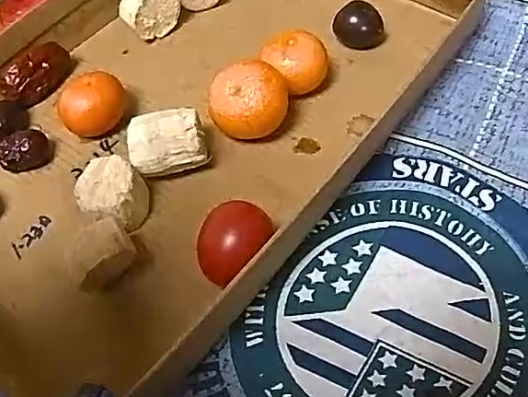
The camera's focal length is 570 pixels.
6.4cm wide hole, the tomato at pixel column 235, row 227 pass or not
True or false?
true
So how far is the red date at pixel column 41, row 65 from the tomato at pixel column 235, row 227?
16.4cm
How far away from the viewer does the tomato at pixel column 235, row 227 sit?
19.9cm
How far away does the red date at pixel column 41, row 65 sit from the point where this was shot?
28.0cm
